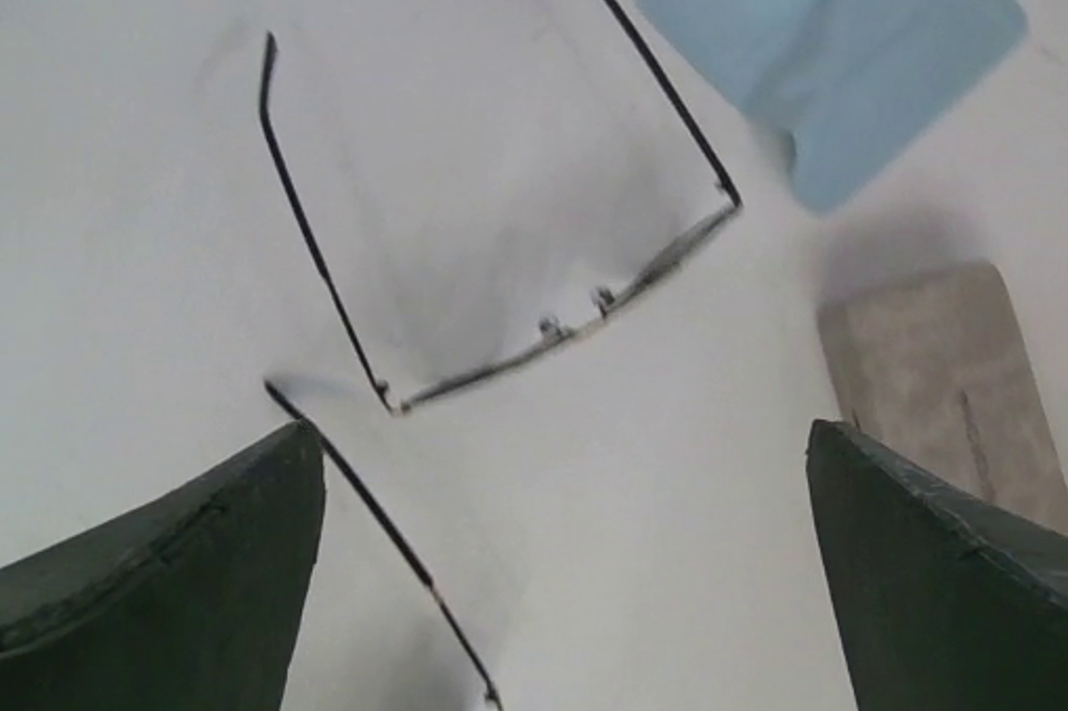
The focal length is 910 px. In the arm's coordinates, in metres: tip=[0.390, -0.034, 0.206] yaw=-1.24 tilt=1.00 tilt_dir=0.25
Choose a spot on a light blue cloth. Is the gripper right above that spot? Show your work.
Light blue cloth: pixel (846, 28)
Going straight down, the gripper lands at: (506, 443)
Error right in the picture ≈ 0.139 m
Error up in the picture ≈ 0.171 m
Picture right, in the arm's axes = (cos(yaw), sin(yaw)) = (cos(-1.24), sin(-1.24)) = (0.325, -0.946)
Picture up, in the arm's axes = (-sin(yaw), cos(yaw)) = (0.946, 0.325)
Move = error right × picture right + error up × picture up = 0.139 × (0.325, -0.946) + 0.171 × (0.946, 0.325) = (0.207, -0.076) m
Target = tip + move = (0.390, -0.034) + (0.207, -0.076) = (0.597, -0.110) m
Distance to move = √(0.207² + (-0.076)²) = 0.221 m
Lined up (within 0.02 m)? 0.221 ≥ 0.02, so no
